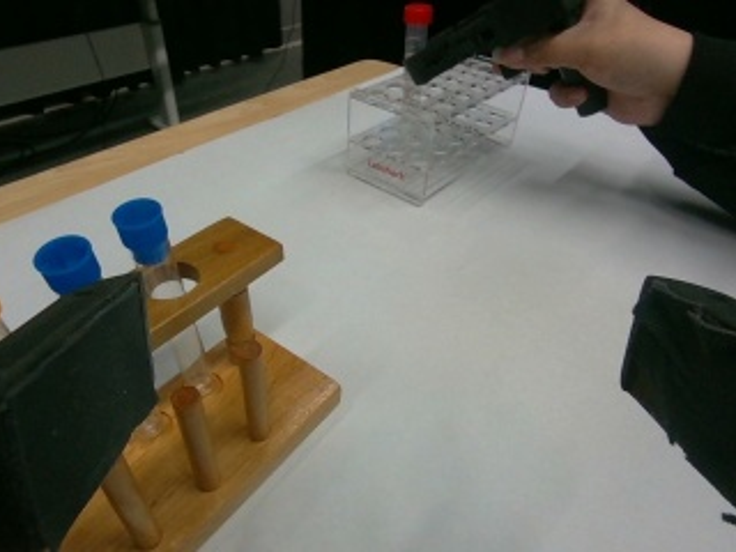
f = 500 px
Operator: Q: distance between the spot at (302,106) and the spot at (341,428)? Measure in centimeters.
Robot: Looks like 45.6 centimeters.
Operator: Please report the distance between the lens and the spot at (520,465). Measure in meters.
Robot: Approximately 0.234 meters.
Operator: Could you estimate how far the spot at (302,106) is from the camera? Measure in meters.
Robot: The spot at (302,106) sits about 0.598 meters away.
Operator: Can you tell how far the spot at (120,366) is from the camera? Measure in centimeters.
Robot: Its depth is about 7.6 centimeters.
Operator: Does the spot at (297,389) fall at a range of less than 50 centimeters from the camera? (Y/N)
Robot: Y
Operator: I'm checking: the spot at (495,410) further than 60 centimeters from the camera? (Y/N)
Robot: N
